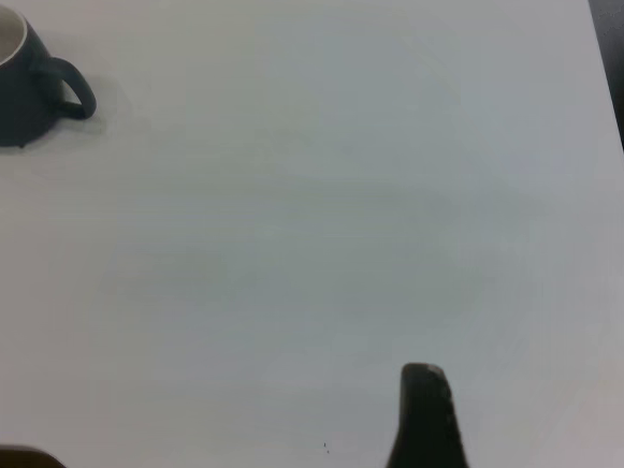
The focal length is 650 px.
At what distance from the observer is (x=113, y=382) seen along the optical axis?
471 millimetres

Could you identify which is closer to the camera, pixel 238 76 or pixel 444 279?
pixel 444 279

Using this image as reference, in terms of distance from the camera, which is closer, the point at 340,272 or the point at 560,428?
the point at 560,428

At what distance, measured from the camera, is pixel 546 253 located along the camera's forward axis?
1.714ft

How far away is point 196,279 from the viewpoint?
1.665ft

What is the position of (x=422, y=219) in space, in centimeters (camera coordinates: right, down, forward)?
(9.1, -1.2, 53.5)

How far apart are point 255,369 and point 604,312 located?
0.268 meters

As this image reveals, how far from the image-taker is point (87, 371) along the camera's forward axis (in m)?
0.475

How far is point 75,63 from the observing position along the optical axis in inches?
23.63

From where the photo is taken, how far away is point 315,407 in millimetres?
466

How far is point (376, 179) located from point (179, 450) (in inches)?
10.31

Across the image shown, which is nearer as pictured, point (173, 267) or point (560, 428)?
point (560, 428)

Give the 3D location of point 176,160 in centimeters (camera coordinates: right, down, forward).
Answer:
(-11.5, -6.3, 55.6)

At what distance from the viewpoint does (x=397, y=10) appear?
0.638 metres

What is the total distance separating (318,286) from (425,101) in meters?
0.205

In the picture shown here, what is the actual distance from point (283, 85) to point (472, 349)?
0.938 feet

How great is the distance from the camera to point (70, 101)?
563mm
